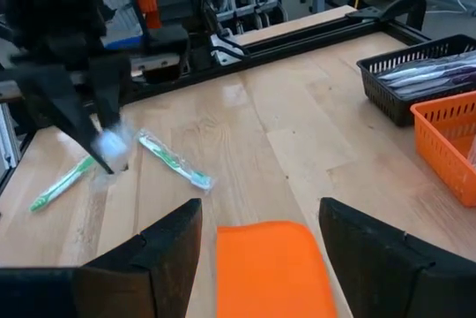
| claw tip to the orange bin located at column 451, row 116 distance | 31 centimeters |
